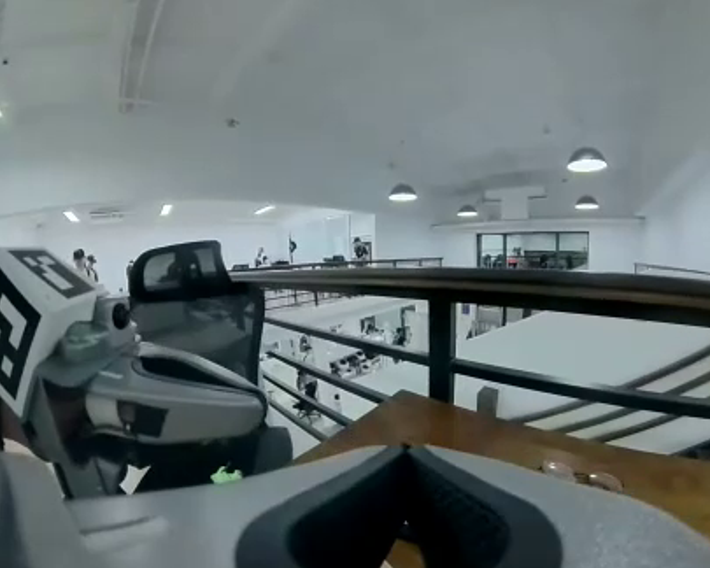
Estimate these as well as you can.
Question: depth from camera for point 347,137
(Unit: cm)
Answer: 404.0 centimetres

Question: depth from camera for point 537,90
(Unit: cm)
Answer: 248.0 centimetres

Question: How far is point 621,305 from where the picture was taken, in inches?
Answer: 12.0 inches

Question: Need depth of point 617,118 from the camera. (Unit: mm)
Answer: 2228 millimetres

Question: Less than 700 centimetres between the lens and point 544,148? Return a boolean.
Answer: True

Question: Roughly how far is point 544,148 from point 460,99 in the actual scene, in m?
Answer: 1.798 metres

